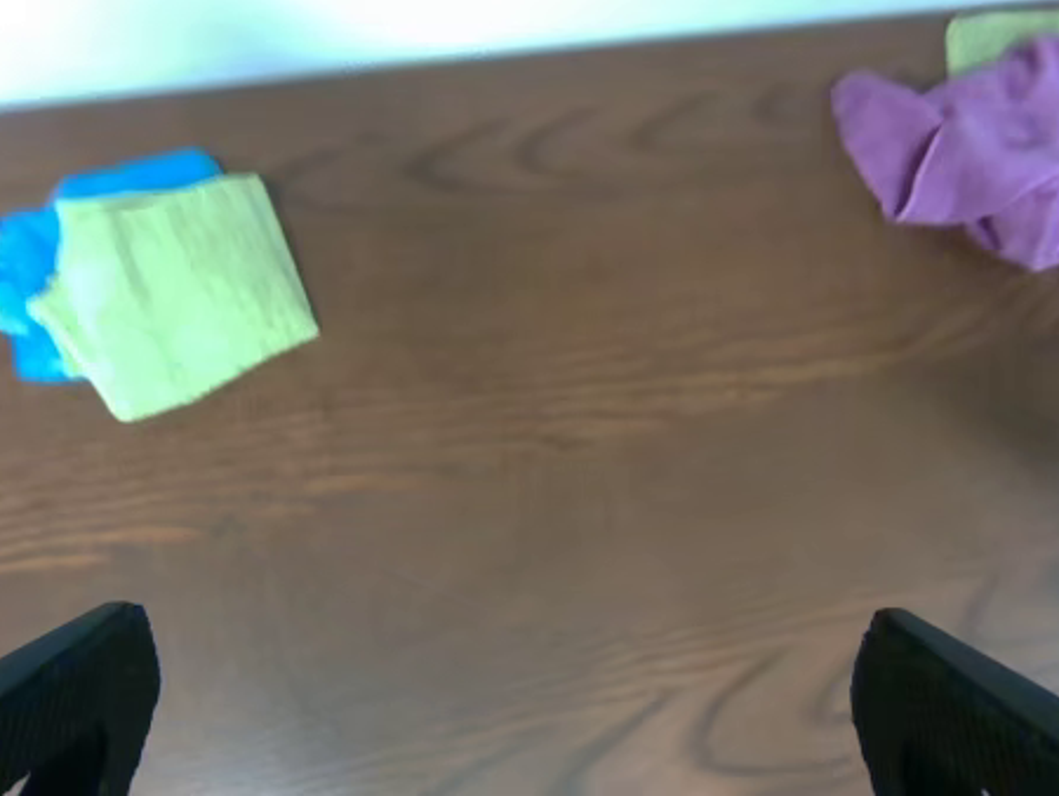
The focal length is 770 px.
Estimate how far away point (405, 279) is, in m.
0.593
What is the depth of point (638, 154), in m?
0.667
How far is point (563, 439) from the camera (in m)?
0.572
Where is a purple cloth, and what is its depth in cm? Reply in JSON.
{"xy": [1027, 156], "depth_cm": 64.5}
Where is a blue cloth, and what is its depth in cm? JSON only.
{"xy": [12, 255], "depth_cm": 50.7}
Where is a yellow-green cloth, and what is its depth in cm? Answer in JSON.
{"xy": [170, 304], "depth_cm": 49.6}
